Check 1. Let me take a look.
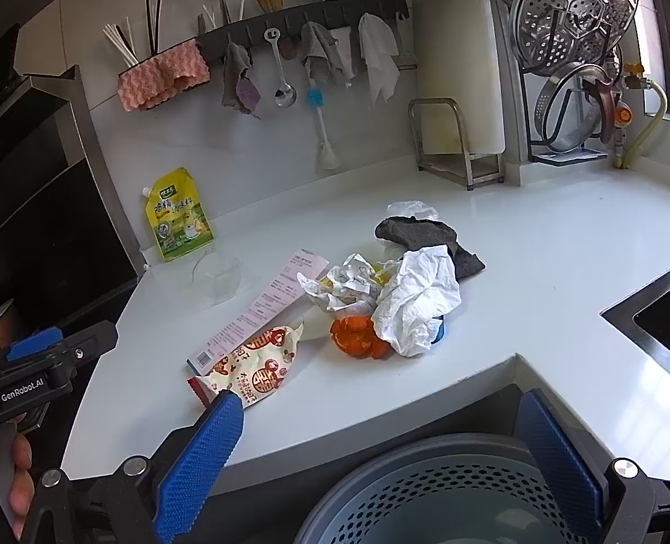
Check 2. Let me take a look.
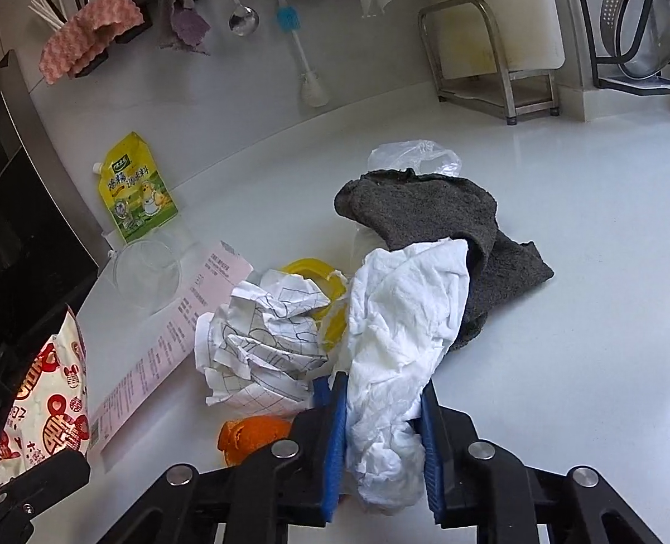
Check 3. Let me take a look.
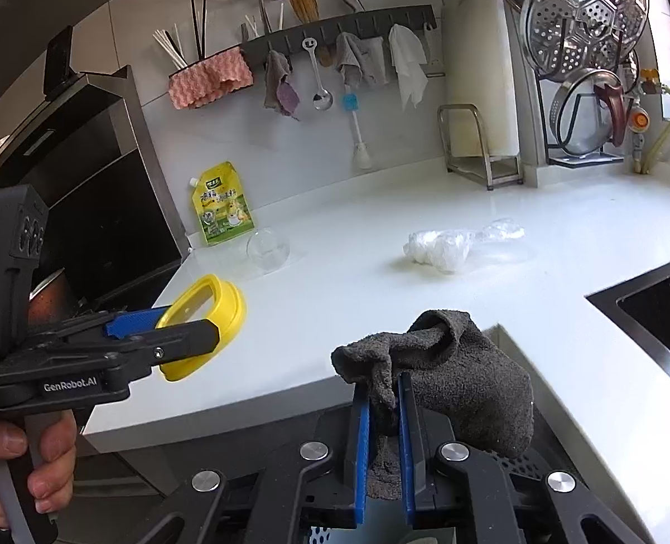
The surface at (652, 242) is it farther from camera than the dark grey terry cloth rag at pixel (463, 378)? yes
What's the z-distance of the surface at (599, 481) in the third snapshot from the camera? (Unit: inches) 5.3
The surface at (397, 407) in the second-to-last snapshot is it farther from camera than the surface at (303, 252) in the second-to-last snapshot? no
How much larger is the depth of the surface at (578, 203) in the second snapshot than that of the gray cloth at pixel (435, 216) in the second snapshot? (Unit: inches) 1.2
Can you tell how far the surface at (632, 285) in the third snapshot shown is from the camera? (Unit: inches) 9.8
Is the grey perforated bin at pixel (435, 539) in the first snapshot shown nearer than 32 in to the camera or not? yes
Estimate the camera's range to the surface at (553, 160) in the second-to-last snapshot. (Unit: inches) 9.9
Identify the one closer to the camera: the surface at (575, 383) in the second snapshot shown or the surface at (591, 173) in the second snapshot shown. surface at (575, 383) in the second snapshot shown
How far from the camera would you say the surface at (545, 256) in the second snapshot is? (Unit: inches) 6.7
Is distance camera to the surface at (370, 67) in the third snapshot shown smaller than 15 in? no
